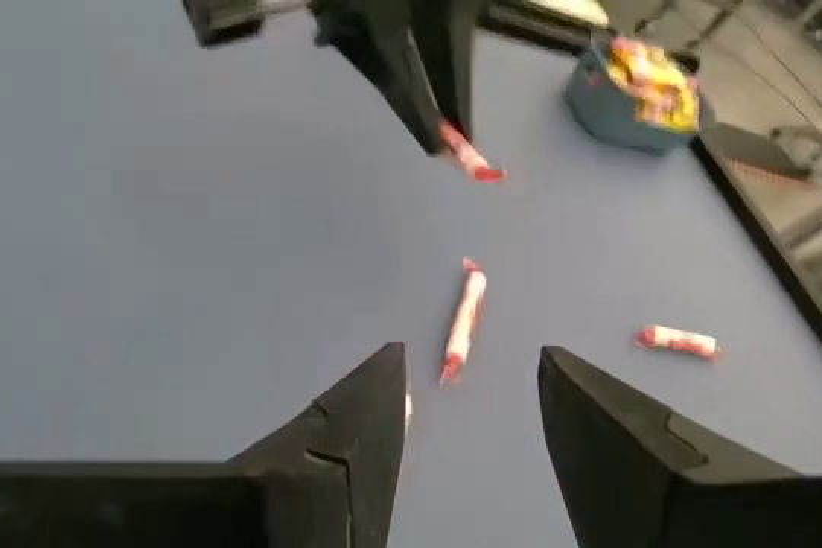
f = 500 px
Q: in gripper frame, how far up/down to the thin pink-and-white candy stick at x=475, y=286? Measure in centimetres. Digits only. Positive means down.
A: 6.1
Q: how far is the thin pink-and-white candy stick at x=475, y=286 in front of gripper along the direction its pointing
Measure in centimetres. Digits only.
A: 19.6
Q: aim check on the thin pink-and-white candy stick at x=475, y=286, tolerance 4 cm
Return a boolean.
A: false
